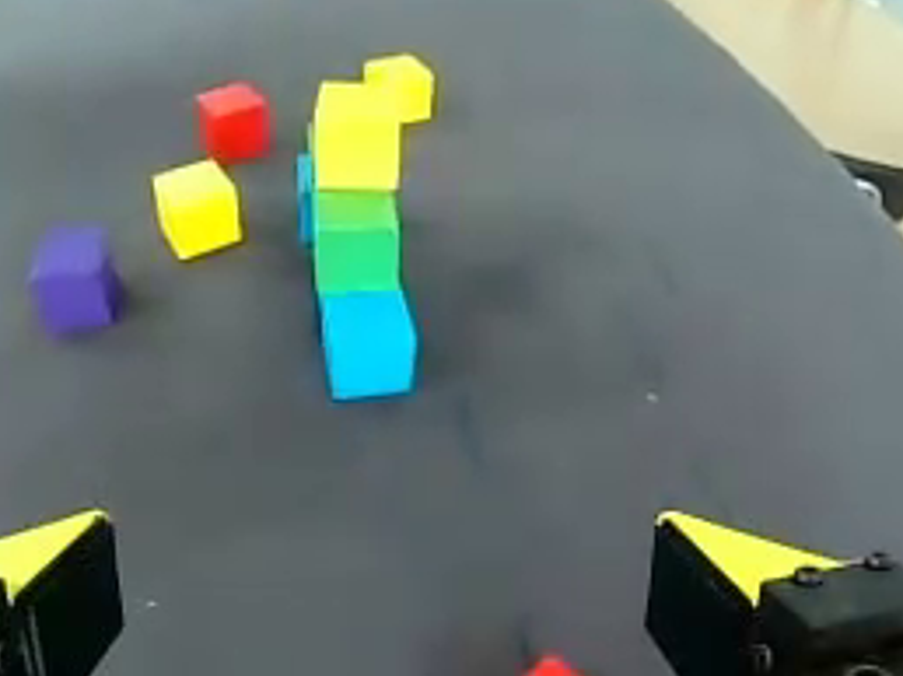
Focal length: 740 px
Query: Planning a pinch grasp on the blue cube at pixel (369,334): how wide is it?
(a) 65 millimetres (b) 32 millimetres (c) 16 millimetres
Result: (b)
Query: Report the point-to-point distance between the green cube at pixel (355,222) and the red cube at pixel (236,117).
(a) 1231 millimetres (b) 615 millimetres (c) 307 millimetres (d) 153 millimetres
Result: (d)
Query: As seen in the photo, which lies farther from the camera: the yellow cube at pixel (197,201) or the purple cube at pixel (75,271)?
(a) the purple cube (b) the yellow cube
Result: (b)
